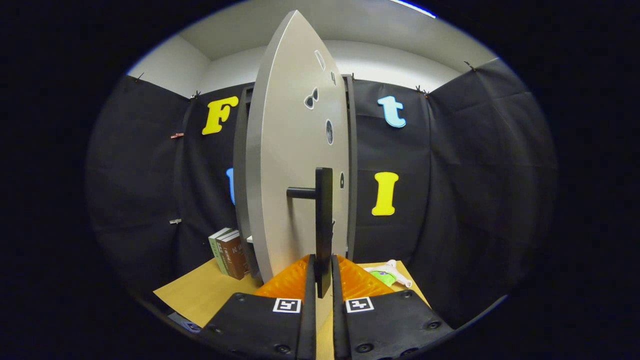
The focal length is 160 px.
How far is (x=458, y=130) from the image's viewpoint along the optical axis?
0.74m

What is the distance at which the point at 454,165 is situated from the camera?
0.82 metres

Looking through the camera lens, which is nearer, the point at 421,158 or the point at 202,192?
the point at 202,192

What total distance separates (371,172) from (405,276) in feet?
2.55

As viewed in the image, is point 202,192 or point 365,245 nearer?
point 202,192

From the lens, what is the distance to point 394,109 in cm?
97.2

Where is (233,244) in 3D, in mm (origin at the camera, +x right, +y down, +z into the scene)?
(-421, 309, 631)

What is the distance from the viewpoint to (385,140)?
1.01m

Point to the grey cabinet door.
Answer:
(295, 165)

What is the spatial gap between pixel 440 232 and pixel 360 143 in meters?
0.91

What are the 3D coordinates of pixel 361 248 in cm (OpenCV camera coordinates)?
(28.3, 53.5, 113.8)

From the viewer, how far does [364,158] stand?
1.03 m

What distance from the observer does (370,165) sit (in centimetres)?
104.4

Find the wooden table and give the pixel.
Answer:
[200, 292]

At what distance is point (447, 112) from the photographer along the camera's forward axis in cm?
80.1

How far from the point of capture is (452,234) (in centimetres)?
80.9

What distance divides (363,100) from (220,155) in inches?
41.45

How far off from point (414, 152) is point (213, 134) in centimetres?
142.3
